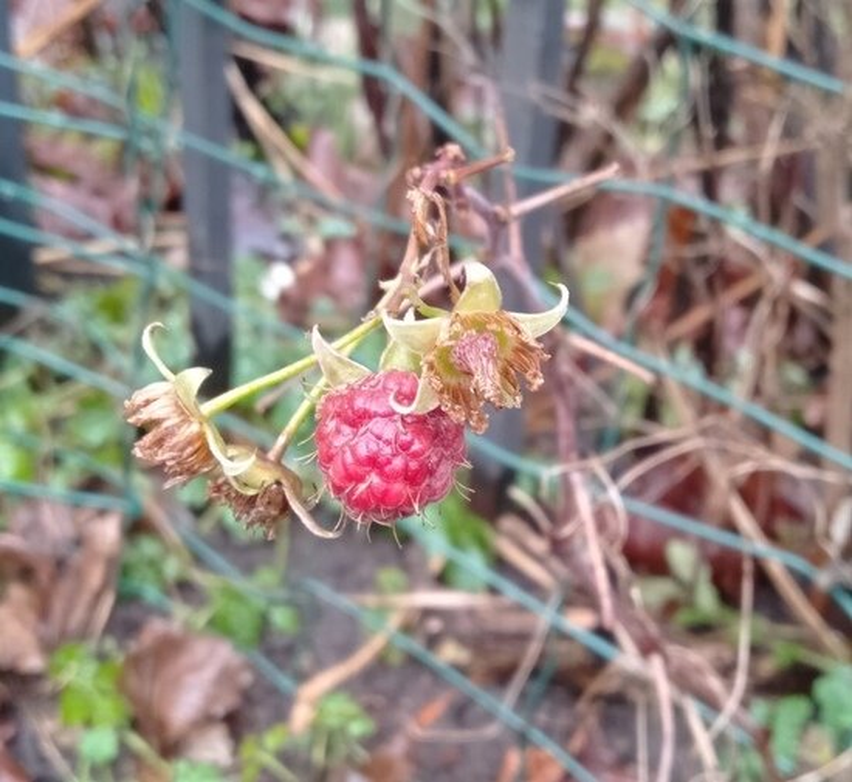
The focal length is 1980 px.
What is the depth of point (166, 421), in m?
0.21
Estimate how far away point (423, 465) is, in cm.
19.7
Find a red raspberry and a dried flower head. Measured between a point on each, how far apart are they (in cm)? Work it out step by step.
Red raspberry: pixel (384, 448), depth ≈ 19.6 cm
Dried flower head: pixel (474, 350), depth ≈ 19.0 cm
Gap across the image ≈ 1.3 cm
Depth gap = 19.6 - 19.0 = 0.6 cm
Distance = sqrt(gap across the image^2 + depth gap^2) = sqrt(1.3^2 + 0.6^2) = 1.4 cm
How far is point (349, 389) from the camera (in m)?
0.20
